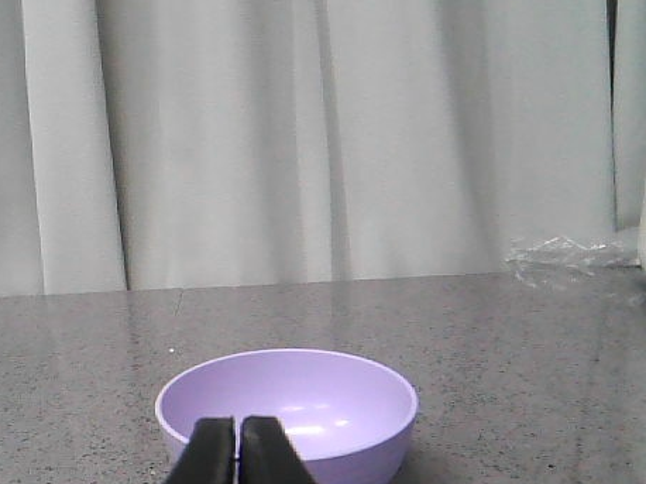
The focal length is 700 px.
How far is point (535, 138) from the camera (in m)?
0.783
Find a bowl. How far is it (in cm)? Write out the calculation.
Pixel: (344, 408)
Edges: (172, 379), (405, 452)
Size in pixels = sqrt((405 - 172)^2 + (452 - 379)^2) = 244 px
True size: about 13.2 cm
Distance from the camera = focal length * true size / size in pixels = 700 * 13.2 / 244 = 37.9 cm
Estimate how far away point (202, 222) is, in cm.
79.6
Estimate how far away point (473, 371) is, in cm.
52.7
